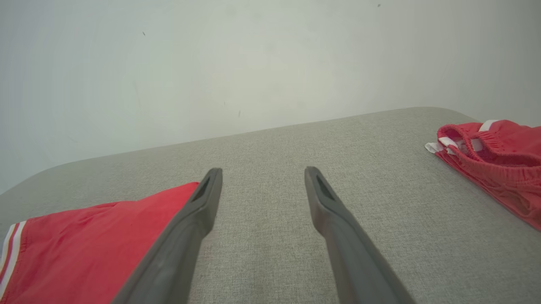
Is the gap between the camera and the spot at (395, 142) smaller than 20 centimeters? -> no
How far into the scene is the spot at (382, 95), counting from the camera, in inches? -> Estimated at 23.0 inches.
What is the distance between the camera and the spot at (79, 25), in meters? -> I'd estimate 0.508 meters.
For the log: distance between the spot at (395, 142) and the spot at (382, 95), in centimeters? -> They're about 33.9 centimeters apart.
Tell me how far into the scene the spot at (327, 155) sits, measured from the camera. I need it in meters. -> It's roughly 0.313 meters from the lens.
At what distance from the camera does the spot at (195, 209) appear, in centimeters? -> That's 8.1 centimeters.
